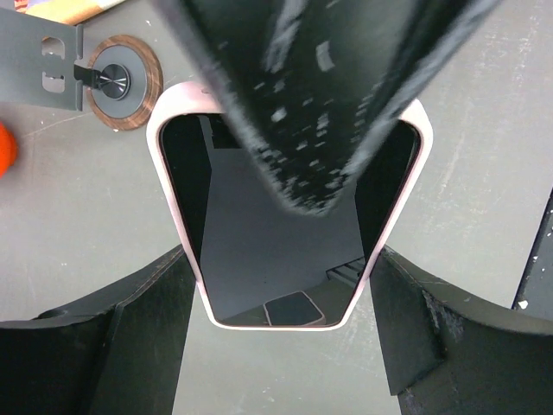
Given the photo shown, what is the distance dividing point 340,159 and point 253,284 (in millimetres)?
96

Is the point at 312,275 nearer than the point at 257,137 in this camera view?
No

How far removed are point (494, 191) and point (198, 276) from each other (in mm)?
237

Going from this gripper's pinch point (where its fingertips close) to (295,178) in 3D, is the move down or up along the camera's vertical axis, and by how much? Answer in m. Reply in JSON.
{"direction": "up", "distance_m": 0.025}

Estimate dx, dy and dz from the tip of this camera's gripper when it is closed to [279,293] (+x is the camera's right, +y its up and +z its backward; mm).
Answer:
(-2, -21, -8)

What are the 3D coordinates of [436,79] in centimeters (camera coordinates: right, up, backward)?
(12.2, 10.0, -26.2)

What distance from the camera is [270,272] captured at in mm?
141

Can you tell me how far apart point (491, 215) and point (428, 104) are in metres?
0.10

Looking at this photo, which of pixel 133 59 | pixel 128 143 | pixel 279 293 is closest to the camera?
pixel 279 293

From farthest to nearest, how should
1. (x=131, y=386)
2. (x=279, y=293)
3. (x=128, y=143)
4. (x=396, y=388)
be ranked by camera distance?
(x=128, y=143) > (x=279, y=293) > (x=396, y=388) > (x=131, y=386)

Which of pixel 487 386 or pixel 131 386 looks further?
pixel 131 386

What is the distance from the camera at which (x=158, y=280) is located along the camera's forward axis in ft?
0.33

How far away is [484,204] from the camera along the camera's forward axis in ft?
0.86

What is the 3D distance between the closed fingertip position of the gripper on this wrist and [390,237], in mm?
168

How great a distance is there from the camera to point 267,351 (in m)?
0.34

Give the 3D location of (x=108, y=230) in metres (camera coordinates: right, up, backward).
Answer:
(-0.196, -0.025, -0.381)

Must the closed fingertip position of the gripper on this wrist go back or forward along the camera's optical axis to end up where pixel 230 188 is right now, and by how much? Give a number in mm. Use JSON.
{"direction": "back", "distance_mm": 49}

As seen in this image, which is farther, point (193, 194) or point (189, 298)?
point (189, 298)

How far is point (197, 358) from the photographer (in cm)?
36.7

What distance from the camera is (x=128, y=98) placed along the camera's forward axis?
1.110ft

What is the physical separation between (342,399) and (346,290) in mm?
225

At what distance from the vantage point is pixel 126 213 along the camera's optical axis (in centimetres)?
37.0

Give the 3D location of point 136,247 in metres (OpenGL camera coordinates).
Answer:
(-0.159, -0.044, -0.372)

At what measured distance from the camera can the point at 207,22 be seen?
4.8 cm

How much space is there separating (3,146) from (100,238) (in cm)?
14.7

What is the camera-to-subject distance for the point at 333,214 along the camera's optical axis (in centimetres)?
11.4

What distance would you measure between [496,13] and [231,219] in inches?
10.41
